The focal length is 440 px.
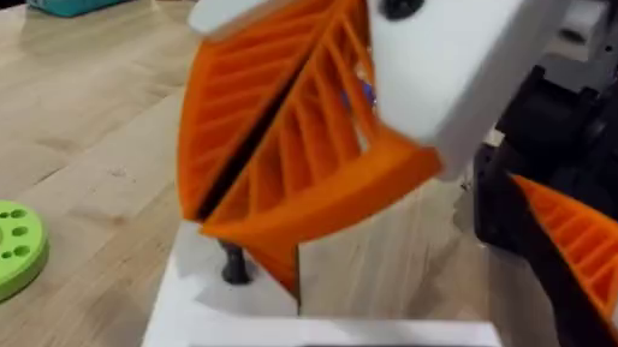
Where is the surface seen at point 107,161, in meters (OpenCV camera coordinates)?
(-0.190, -0.011, 0.408)

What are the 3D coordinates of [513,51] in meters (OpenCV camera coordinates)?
(0.052, -0.031, 0.113)

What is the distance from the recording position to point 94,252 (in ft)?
1.061

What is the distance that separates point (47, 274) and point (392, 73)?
29.5 cm

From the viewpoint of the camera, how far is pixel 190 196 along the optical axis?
0.144m

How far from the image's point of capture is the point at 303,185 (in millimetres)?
126

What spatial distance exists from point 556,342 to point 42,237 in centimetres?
39.8

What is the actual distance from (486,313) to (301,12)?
315 millimetres

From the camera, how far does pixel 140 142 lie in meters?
0.442

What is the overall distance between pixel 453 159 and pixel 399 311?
255 millimetres

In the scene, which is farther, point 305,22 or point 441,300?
point 441,300

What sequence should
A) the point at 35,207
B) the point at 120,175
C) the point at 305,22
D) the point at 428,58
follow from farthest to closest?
the point at 120,175 > the point at 35,207 > the point at 305,22 > the point at 428,58

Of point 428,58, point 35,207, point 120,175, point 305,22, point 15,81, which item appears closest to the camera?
point 428,58

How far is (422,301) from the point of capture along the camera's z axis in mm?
359

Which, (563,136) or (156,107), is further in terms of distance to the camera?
(156,107)

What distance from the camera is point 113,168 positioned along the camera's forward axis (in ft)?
1.318

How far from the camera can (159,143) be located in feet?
1.467

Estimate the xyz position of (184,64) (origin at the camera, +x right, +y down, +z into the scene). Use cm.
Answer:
(-17.4, -15.3, 60.6)

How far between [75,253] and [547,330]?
375 millimetres

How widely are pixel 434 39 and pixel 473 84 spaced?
0.050ft

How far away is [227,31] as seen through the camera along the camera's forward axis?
0.495 ft

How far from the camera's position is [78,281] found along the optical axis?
0.301 meters

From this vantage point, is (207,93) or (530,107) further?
(530,107)
